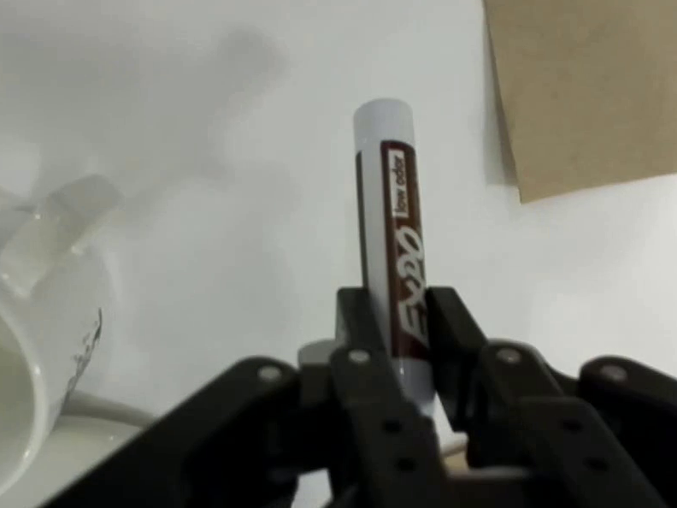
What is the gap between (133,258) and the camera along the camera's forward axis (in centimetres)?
26.1

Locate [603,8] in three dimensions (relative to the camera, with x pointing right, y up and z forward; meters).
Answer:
(0.093, 0.087, 0.233)

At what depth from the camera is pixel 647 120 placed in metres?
0.245

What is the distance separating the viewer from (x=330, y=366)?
0.126 meters

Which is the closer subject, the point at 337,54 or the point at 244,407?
the point at 244,407

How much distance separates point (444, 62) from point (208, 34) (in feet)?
0.292

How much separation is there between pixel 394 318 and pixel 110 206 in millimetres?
125

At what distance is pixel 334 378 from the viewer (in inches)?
4.78

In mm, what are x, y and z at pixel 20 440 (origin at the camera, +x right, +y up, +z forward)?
(-105, -62, 198)

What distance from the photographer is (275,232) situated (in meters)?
0.257

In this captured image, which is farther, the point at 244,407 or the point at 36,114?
the point at 36,114

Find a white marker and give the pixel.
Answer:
[391, 225]

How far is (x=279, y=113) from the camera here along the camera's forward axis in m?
0.244

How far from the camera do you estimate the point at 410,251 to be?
166 millimetres

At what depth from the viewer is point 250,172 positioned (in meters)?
0.251

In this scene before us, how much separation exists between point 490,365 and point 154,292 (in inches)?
6.95

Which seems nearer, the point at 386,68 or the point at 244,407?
the point at 244,407

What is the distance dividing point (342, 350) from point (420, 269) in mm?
43

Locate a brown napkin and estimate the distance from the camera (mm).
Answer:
(644,72), 240 mm
